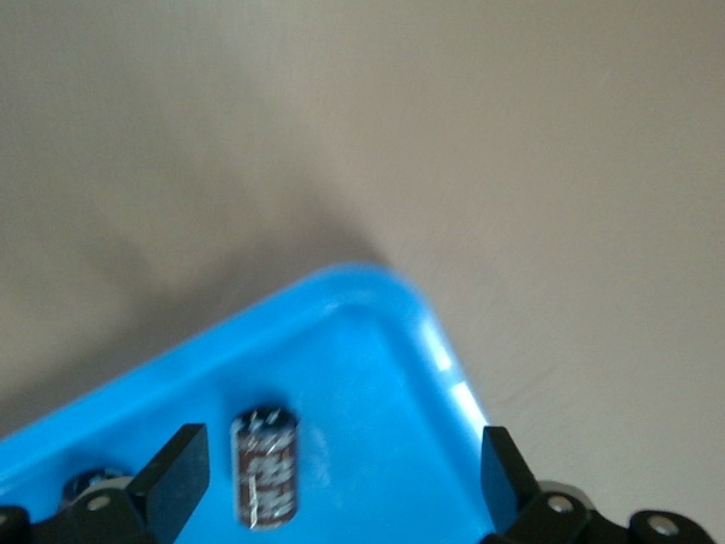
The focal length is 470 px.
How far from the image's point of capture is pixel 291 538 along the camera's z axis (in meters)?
0.232

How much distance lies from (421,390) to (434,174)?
10.1 cm

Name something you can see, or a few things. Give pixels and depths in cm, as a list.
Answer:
- electrolytic capacitor [266, 481]: 19.5 cm

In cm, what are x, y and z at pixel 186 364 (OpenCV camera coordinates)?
(-7.0, 3.7, 18.4)

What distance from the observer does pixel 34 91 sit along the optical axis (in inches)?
7.49

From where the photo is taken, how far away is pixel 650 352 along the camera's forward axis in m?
0.239

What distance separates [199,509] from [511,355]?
0.170m

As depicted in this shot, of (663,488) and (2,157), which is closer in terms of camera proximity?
(2,157)

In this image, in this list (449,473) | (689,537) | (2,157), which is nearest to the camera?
(689,537)

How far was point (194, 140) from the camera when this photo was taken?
0.200 metres

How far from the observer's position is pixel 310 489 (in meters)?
0.228

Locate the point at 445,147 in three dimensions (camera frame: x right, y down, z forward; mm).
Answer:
(38, -56, 211)

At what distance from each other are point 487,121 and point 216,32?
0.123 meters

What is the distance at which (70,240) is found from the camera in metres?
0.201

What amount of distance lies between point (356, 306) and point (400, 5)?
13.0 cm

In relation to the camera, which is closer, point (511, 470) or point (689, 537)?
point (689, 537)

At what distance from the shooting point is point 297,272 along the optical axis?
21.4 centimetres

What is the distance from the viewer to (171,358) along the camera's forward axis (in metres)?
0.183
